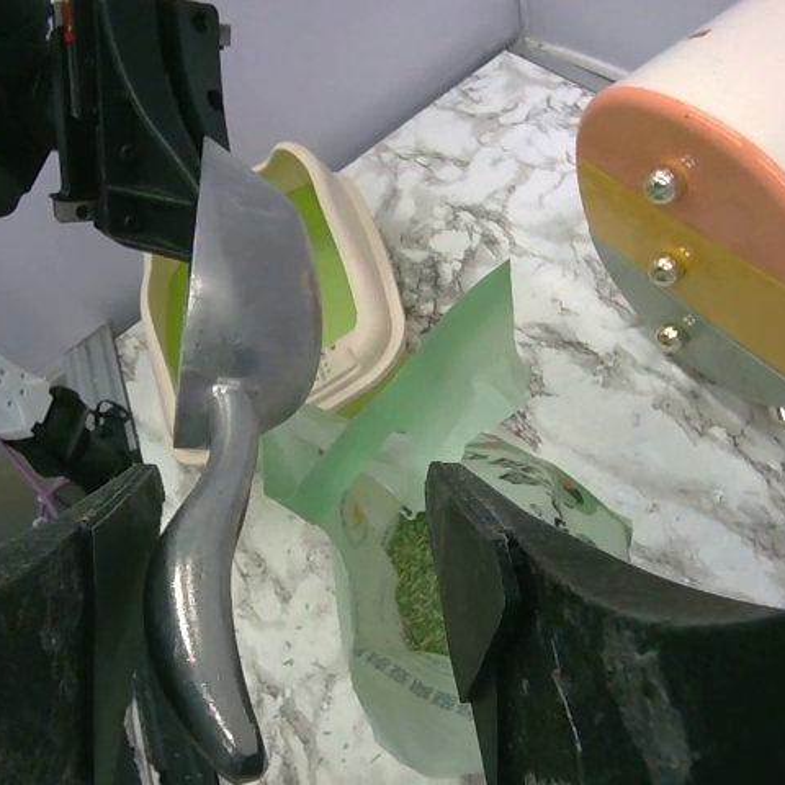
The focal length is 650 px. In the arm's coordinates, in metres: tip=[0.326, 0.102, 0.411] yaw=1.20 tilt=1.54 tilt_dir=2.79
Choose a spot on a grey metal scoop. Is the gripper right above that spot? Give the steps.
Grey metal scoop: at (249, 360)
Spot straight below the gripper: (571, 742)
Gap right in the image ≈ -0.012 m
Gap up in the image ≈ 0.036 m
Image right, in the arm's axes = (cos(yaw), sin(yaw)) = (cos(1.20), sin(1.20)) = (0.362, 0.932)
Image up, in the arm's axes = (-sin(yaw), cos(yaw)) = (-0.932, 0.362)
Move = gap right · image right + gap up · image up = -0.012 · (0.362, 0.932) + 0.036 · (-0.932, 0.362) = (-0.038, 0.002) m
New position = tip + move = (0.326, 0.102) + (-0.038, 0.002) = (0.288, 0.104) m
Distance to move = √((-0.038)² + 0.002²) = 0.038 m
Lined up (within 0.02 m)? 0.038 ≥ 0.02, so no
